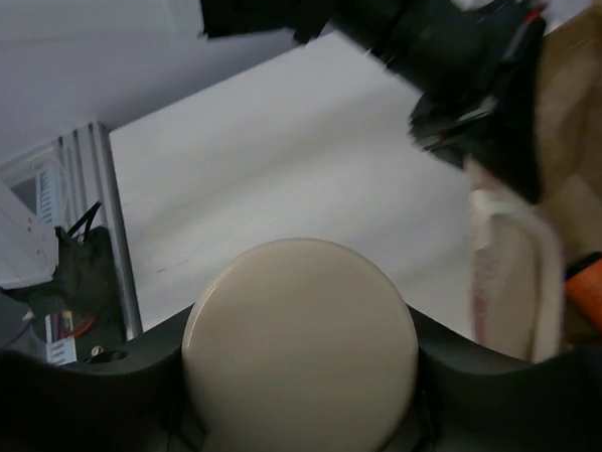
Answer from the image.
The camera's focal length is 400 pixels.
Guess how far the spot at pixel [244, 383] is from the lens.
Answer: 7.5 centimeters.
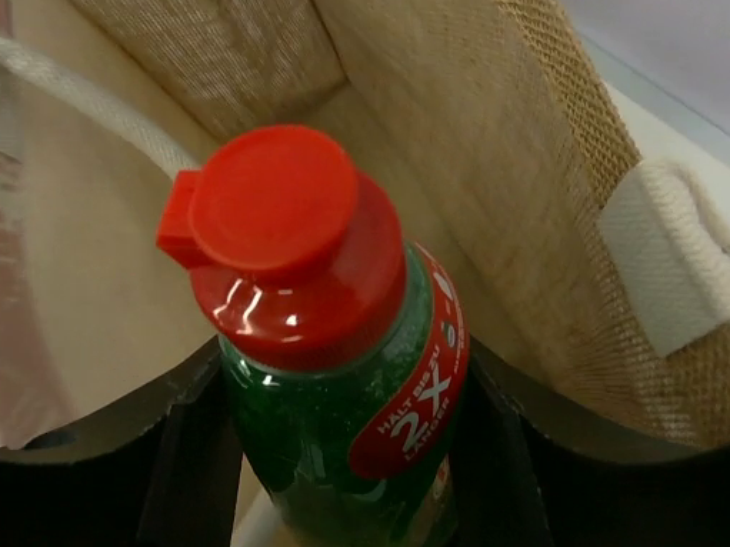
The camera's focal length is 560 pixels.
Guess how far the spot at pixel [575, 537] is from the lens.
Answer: 6.0 centimeters.
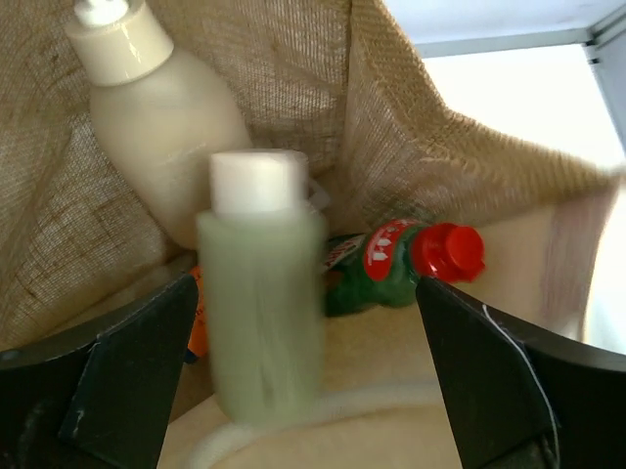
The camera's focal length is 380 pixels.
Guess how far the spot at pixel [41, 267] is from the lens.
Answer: 26.0 centimeters.
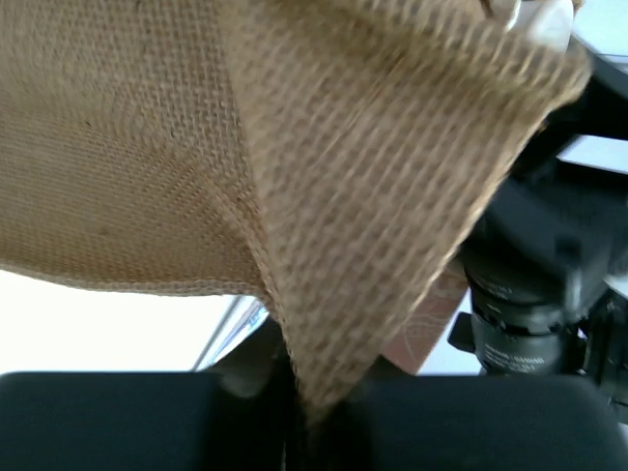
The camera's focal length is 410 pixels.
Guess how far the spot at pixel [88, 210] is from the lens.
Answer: 11.4 centimeters.
